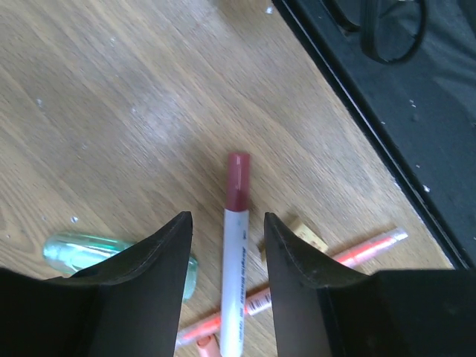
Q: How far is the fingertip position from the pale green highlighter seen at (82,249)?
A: About 8.2 centimetres from the pale green highlighter seen at (82,249).
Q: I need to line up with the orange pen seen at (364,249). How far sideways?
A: 7.9 centimetres right to line up with the orange pen seen at (364,249).
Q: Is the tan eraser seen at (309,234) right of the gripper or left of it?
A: The tan eraser seen at (309,234)? right.
